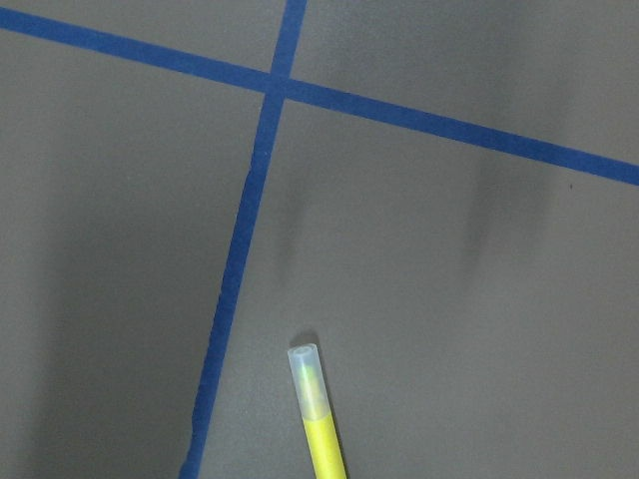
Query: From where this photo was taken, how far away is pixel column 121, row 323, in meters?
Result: I'd estimate 0.242 m.
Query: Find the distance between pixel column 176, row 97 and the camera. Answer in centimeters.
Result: I'd estimate 23.2 cm.
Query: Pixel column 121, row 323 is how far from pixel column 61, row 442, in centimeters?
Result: 7.5 cm or so.
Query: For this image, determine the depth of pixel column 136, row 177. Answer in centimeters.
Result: 23.5 cm or so.
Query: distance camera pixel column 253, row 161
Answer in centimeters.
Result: The camera is 23.5 cm from pixel column 253, row 161.
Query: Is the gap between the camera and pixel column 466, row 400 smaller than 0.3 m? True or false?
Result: True.
